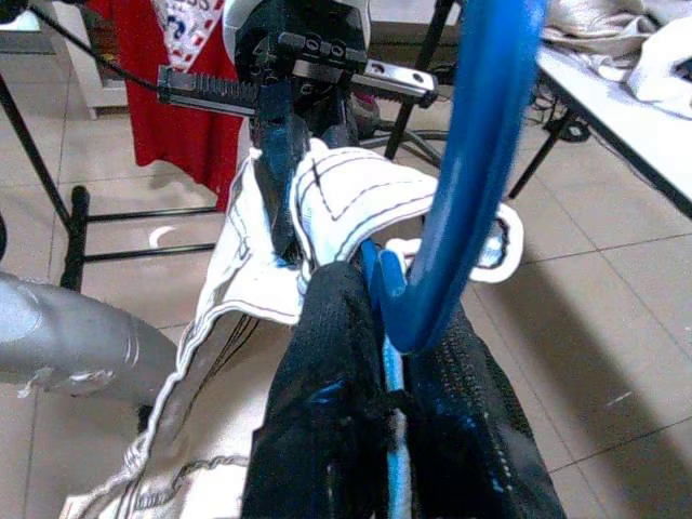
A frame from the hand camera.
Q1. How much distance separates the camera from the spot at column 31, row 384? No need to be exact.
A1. 0.40 m.

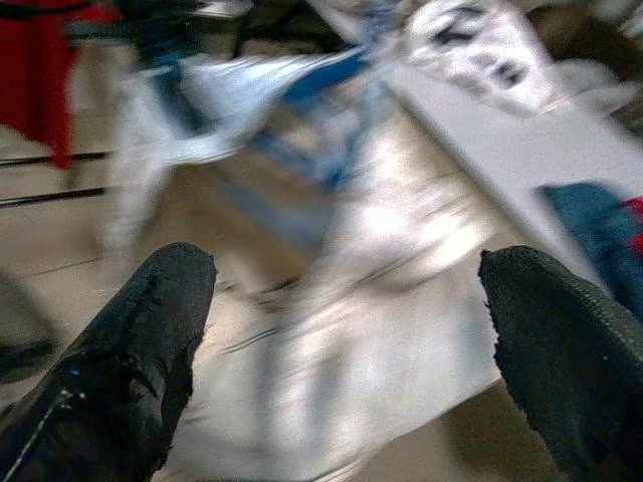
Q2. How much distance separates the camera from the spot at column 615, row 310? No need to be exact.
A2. 0.07 m.

